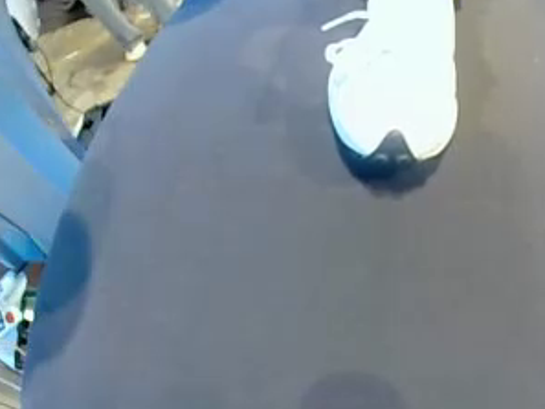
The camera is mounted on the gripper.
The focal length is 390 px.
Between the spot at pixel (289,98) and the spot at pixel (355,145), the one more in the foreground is the spot at pixel (355,145).
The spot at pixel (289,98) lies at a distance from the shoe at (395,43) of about 121 mm.
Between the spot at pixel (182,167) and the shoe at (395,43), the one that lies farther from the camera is the spot at pixel (182,167).
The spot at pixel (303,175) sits 312 mm from the camera.
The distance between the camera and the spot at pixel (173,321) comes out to 274 mm.
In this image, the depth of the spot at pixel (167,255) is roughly 302 mm.
